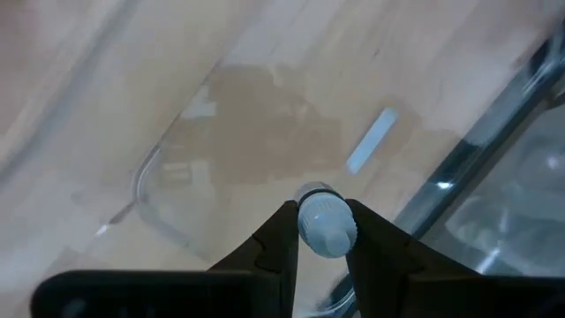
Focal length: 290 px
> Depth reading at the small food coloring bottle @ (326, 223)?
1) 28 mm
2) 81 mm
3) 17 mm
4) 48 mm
2
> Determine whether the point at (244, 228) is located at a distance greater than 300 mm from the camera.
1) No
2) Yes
1
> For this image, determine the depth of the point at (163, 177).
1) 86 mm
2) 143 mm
2
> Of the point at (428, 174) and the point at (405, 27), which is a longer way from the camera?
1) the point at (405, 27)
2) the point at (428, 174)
2
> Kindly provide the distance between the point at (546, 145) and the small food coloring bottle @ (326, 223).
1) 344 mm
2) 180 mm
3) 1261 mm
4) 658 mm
2
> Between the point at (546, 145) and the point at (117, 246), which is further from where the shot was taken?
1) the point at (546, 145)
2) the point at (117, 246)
1
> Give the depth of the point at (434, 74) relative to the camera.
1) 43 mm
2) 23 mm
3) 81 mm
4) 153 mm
4
